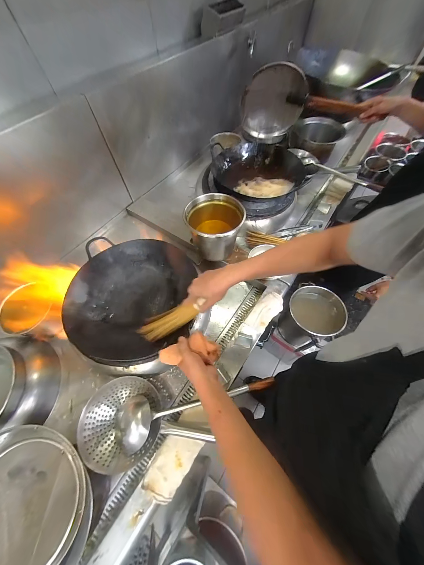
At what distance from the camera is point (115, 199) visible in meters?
1.007

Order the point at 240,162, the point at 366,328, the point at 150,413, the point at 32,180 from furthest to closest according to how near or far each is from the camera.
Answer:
1. the point at 240,162
2. the point at 32,180
3. the point at 150,413
4. the point at 366,328

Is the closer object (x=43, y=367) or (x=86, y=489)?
(x=86, y=489)

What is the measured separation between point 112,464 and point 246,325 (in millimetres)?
562

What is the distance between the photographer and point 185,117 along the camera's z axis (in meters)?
1.127

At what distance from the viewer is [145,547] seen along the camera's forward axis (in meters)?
0.989

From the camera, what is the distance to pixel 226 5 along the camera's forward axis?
921 mm

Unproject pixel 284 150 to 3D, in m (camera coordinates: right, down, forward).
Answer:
(0.367, -0.670, 1.008)

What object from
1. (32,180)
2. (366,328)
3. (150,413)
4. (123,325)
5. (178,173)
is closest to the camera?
(366,328)

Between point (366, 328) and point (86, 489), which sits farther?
point (86, 489)

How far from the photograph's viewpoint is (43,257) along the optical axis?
0.879 metres

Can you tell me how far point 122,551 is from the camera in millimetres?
491

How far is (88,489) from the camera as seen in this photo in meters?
0.438

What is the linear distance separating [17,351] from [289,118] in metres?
1.559

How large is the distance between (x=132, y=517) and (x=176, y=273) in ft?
2.254

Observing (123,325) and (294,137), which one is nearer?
(123,325)

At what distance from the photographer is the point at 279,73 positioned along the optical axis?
803 mm

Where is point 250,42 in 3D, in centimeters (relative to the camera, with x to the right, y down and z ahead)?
(22.8, -141.1, 116.5)

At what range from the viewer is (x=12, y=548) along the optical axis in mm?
415

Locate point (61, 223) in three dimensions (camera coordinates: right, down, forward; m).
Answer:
(-0.668, -0.260, 0.879)

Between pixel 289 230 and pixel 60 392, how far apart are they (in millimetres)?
1170

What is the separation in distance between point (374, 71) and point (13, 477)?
276.5 centimetres

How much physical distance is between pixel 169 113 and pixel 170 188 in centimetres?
36.2
